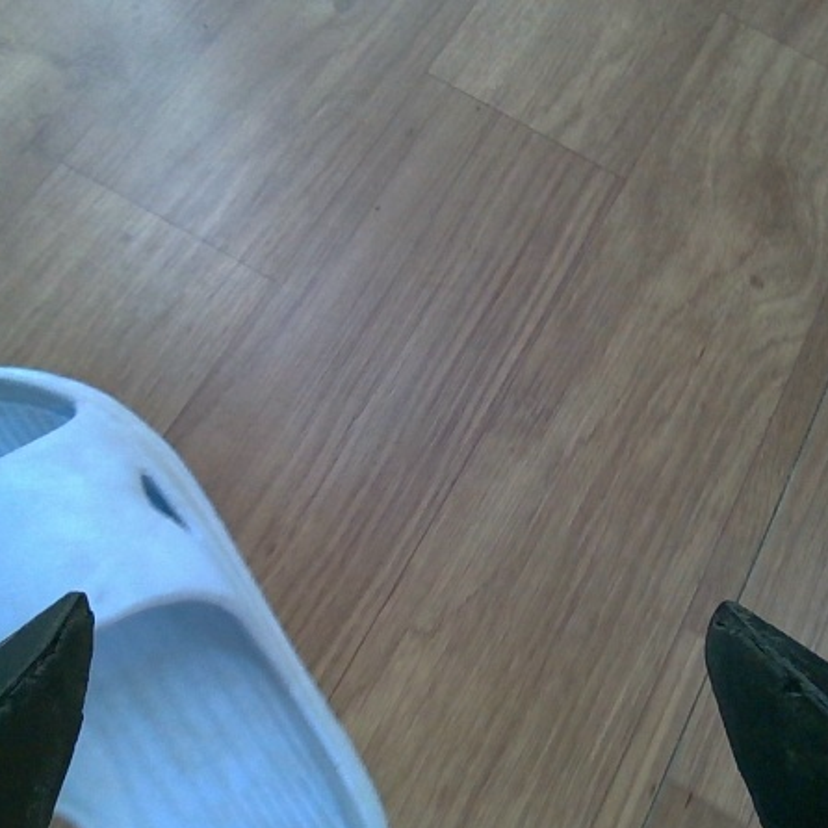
range to the pale blue slipper at pixel <45, 539> from gripper tips = 15 cm
